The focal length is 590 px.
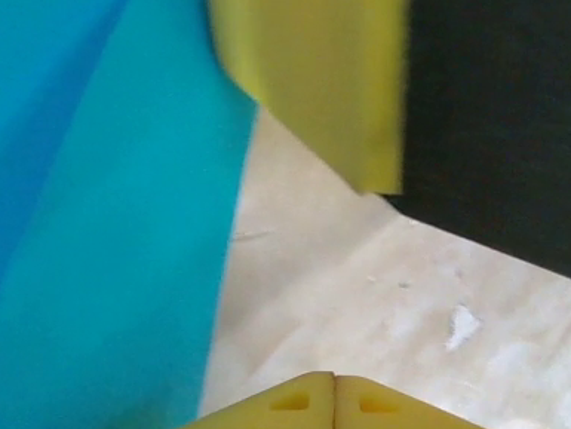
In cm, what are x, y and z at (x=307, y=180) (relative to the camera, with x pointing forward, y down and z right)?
(11.2, -0.7, 0.4)

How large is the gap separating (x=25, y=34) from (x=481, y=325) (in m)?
0.137

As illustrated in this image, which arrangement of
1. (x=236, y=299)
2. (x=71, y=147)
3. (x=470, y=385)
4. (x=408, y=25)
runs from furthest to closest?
(x=470, y=385)
(x=236, y=299)
(x=71, y=147)
(x=408, y=25)

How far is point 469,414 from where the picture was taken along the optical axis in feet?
0.567

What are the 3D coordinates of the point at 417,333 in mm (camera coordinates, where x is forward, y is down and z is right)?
(146, 30, 33)

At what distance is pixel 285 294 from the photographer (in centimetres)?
11.6

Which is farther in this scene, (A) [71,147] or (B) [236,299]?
(B) [236,299]

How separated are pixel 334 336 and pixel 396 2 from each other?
8.4cm

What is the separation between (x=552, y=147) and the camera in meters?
0.063

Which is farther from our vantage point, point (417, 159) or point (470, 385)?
point (470, 385)

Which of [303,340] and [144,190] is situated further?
[303,340]

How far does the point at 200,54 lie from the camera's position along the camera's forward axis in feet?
0.303

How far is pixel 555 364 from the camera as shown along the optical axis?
203 mm

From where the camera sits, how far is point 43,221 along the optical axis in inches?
3.32

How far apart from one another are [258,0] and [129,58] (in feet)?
0.072

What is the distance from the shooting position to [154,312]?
99mm

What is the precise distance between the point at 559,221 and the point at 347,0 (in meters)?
0.036

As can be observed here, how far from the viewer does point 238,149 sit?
10.1 cm

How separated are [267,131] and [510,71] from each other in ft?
0.169

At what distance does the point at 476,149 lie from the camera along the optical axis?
66mm

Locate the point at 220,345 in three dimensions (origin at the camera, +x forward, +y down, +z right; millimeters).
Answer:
(109, 24, -12)

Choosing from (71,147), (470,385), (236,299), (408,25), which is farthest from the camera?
(470,385)

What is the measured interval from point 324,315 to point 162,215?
45 mm
